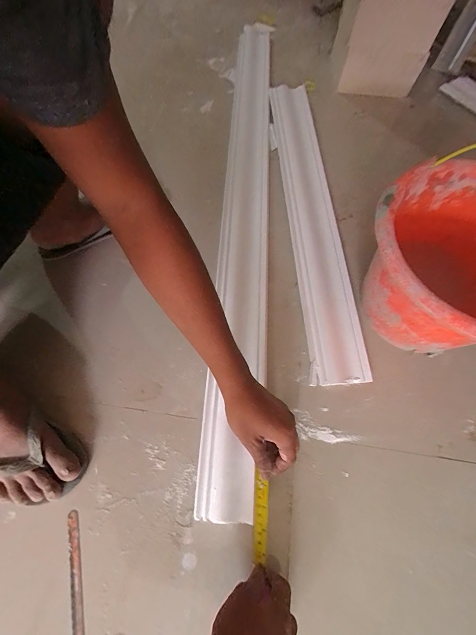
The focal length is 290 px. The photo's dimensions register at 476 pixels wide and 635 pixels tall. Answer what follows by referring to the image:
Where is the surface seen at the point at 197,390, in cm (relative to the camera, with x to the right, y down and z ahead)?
(-6.4, 11.5, 45.7)

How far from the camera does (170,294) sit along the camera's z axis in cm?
33.2

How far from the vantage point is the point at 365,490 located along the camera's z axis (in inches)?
16.26

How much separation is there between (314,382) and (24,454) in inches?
16.60

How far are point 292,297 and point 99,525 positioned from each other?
1.479ft

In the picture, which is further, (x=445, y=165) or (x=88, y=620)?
(x=445, y=165)

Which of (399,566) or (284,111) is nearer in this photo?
(399,566)

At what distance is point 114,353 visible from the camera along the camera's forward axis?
48.1cm

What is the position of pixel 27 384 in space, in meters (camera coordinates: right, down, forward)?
(-0.322, 0.102, 0.439)

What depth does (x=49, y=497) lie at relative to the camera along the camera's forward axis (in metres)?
0.376

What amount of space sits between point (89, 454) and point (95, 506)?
0.067 meters

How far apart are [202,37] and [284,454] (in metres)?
1.271

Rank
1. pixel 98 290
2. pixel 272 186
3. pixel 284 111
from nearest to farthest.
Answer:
1. pixel 98 290
2. pixel 272 186
3. pixel 284 111

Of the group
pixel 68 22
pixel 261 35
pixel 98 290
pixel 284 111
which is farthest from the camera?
pixel 261 35

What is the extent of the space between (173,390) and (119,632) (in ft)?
0.938

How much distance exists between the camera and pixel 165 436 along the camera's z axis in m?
0.430

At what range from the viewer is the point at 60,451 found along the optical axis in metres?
0.395

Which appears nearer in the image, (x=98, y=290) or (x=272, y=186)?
(x=98, y=290)

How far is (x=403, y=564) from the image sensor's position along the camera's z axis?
382mm

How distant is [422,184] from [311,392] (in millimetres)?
350

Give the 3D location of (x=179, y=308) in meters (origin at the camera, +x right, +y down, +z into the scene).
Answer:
(-0.068, -0.010, 0.338)

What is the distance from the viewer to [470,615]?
0.363 metres

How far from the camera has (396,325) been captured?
17.31 inches
